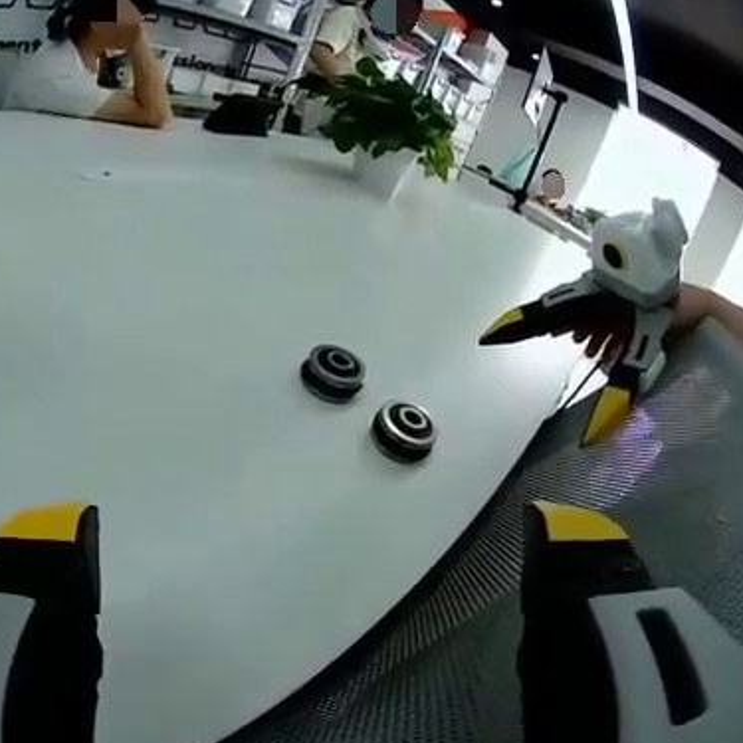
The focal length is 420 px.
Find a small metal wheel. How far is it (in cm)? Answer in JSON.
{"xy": [331, 373], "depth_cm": 28.0}
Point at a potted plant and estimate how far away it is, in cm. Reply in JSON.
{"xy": [395, 125], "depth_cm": 86.2}
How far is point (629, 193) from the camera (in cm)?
423.8
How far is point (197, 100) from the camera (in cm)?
215.5
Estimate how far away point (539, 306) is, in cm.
34.5
